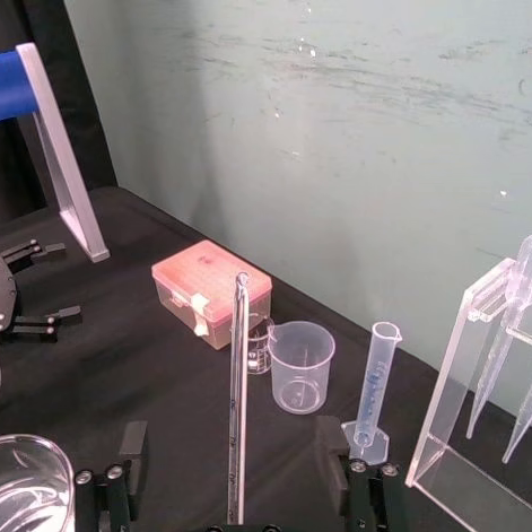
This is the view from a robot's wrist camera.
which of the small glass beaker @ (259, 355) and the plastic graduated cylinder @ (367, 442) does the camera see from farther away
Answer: The small glass beaker is deeper.
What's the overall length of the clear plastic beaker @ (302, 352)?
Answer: Estimated 0.083 m.
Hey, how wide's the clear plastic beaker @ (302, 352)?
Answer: Something like 0.046 m.
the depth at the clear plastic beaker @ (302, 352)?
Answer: The camera is 0.413 m from the clear plastic beaker @ (302, 352).
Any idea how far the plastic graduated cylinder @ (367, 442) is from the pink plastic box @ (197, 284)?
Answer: It's about 0.228 m.
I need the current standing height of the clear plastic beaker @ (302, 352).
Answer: Its top is 0.068 m up.
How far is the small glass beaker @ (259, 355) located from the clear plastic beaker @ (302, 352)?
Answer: Estimated: 0.042 m.
